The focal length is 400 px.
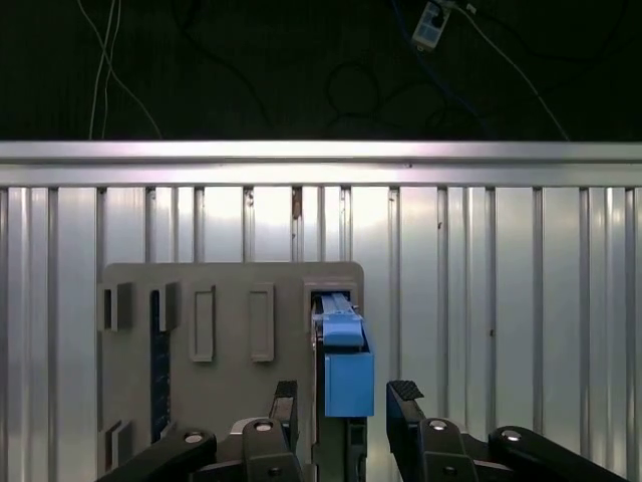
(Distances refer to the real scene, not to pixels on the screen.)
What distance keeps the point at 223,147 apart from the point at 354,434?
0.793 feet

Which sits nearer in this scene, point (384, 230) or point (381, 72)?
point (384, 230)

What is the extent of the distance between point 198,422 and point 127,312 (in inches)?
4.04

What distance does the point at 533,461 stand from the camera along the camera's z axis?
0.103 metres

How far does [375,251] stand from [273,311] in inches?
3.75

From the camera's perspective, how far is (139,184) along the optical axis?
1.063 ft

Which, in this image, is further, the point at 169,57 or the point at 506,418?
the point at 169,57

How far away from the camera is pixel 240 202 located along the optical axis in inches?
12.78

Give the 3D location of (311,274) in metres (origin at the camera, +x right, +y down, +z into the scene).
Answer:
(-0.006, 0.023, 0.316)

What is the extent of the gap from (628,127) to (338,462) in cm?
140.8

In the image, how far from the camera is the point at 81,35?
1.150 meters

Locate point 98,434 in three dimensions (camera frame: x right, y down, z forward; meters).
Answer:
(-0.163, 0.140, 0.292)

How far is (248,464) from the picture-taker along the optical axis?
0.311 ft

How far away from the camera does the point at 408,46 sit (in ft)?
3.765

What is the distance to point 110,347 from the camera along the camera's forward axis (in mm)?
314

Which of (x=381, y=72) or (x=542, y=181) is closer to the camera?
(x=542, y=181)

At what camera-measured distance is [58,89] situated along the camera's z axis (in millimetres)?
1148

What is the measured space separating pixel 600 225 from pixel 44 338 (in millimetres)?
467

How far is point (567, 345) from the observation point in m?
0.326

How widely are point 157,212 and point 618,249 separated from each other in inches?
15.04

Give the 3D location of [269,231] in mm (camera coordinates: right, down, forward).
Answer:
(-40, -11, 324)
